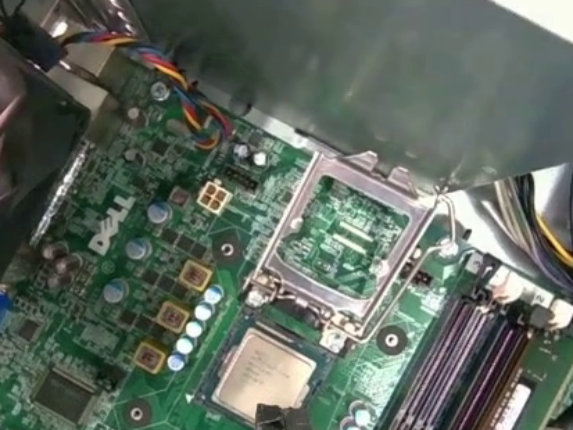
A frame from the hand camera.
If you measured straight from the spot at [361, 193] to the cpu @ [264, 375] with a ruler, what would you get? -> 8.2 centimeters
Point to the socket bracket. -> [351, 237]
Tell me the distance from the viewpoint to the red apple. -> No red apple visible
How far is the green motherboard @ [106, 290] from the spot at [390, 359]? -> 11.7 centimeters
